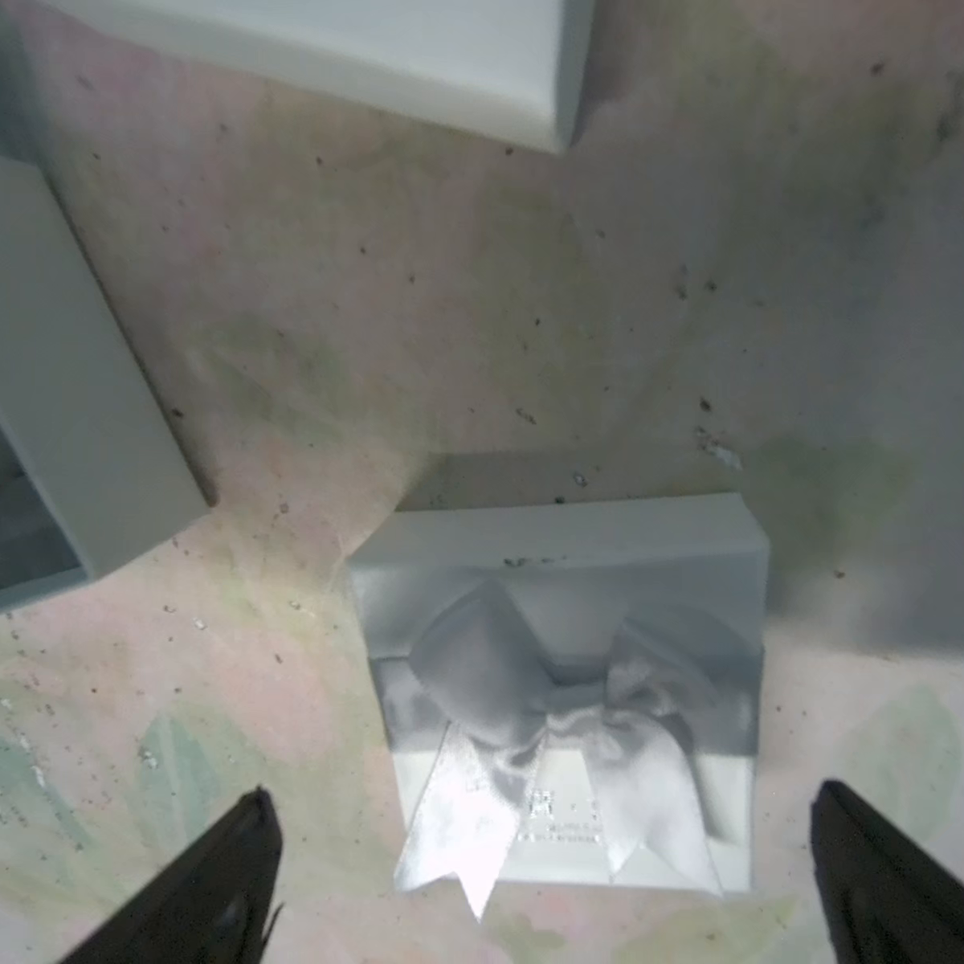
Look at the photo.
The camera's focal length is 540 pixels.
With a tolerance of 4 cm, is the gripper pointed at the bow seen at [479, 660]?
Yes.

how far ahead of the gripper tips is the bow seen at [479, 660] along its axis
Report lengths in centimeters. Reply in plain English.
Along the gripper's pointing direction, the bow seen at [479, 660] lies ahead of the fingertips by 1.4 cm.

